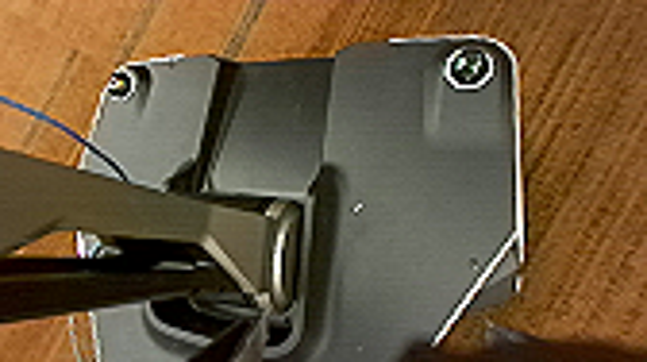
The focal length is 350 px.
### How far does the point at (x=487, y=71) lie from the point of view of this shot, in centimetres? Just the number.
40.1

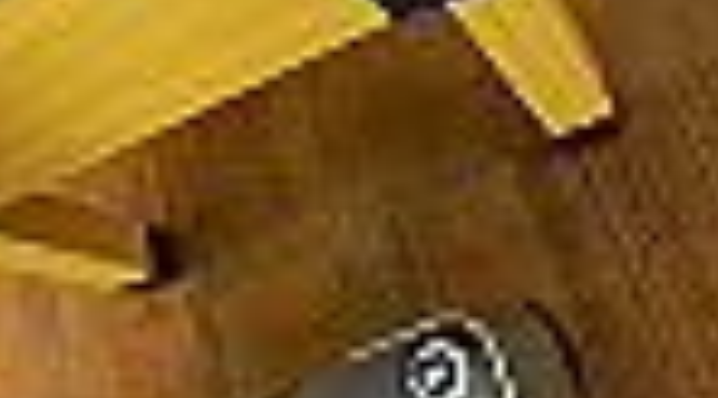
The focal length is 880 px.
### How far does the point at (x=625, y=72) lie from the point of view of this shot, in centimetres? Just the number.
102.7

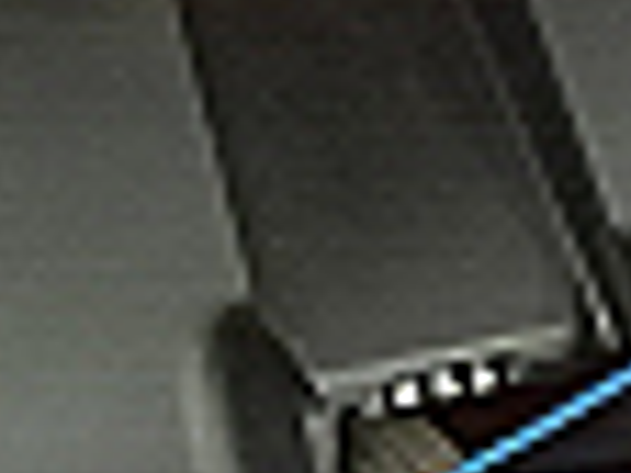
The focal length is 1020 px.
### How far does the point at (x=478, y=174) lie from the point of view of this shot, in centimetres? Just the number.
52.9

